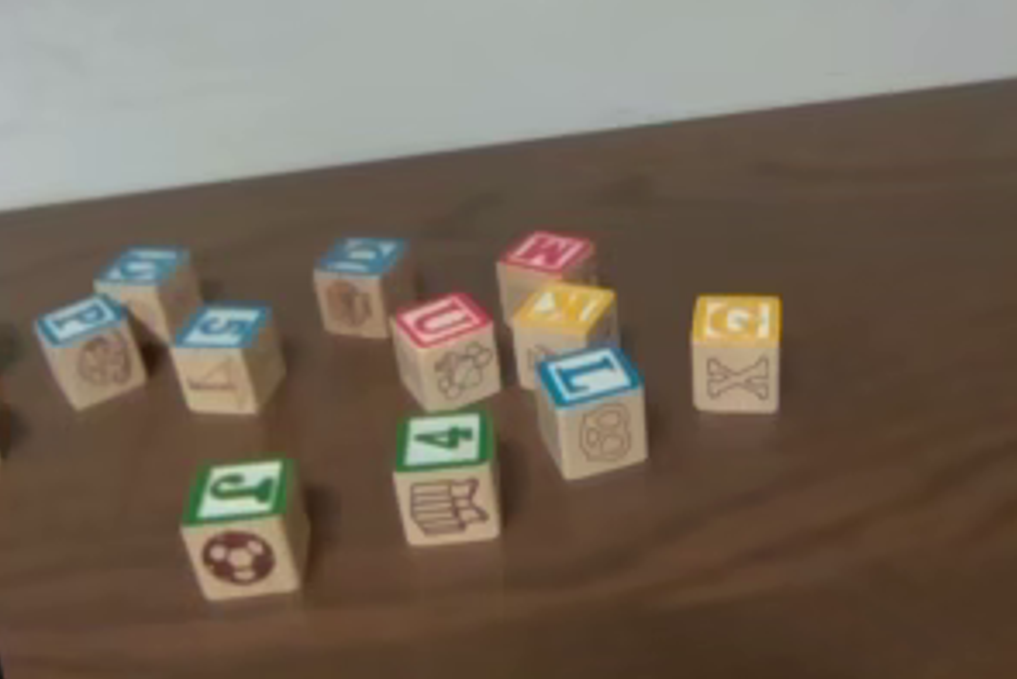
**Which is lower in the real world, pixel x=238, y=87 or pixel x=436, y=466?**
pixel x=436, y=466

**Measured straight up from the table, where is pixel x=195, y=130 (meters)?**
about 0.032 m

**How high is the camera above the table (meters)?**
about 0.246 m

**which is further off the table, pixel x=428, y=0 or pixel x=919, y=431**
pixel x=428, y=0

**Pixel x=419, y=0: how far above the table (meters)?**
about 0.086 m

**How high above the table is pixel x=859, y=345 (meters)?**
about 0.000 m

